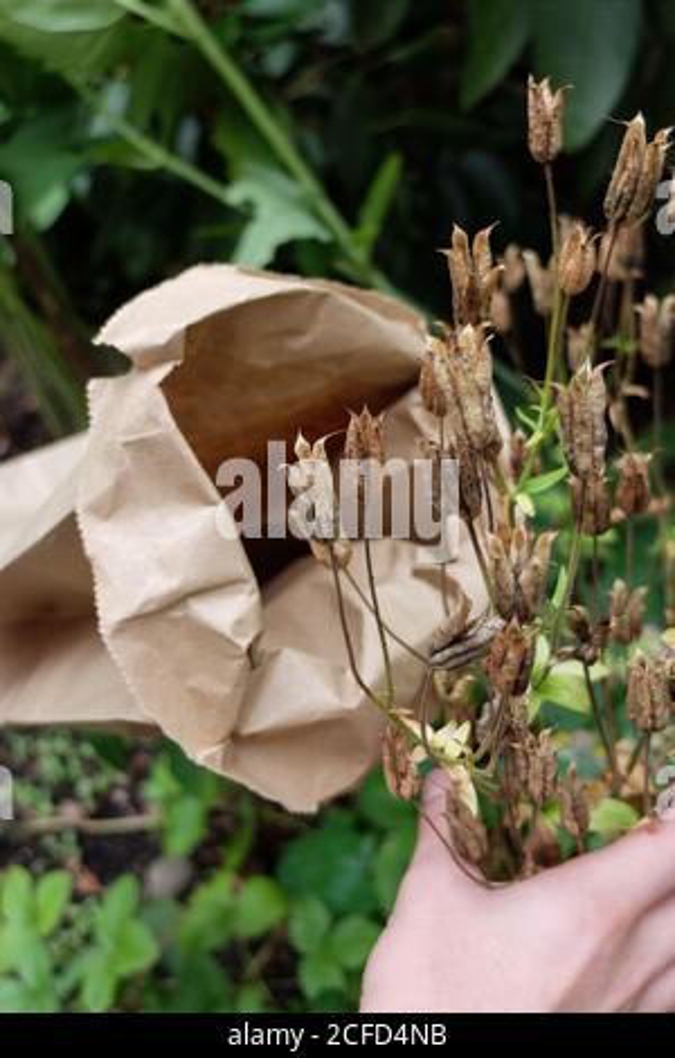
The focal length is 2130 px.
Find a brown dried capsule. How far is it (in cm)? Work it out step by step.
Location: (583, 422)
Opposite edges: (586, 363), (586, 476)
Size in pixels = 476 - 363 = 113 px
Real size ≈ 2.2 cm
Depth = focal length · real size / size in pixels = 2130 · 2.2 / 113 = 41.5 cm
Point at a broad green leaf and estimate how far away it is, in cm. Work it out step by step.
Location: (271, 214)
Opposite edges: (253, 165), (282, 244)
Size in pixels = √((282 - 253)² + (244 - 165)²) = 84 px
Real size ≈ 2.6 cm
Depth = focal length · real size / size in pixels = 2130 · 2.6 / 84 = 65.9 cm
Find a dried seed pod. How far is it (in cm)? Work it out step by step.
Location: (469, 392)
Opposite edges: (462, 327), (473, 460)
Size in pixels = √((473 - 462)² + (460 - 327)²) = 133 px
Real size ≈ 2.6 cm
Depth = focal length · real size / size in pixels = 2130 · 2.6 / 133 = 41.6 cm
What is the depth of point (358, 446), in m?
0.42
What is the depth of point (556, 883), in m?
0.47
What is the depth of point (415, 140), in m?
0.81
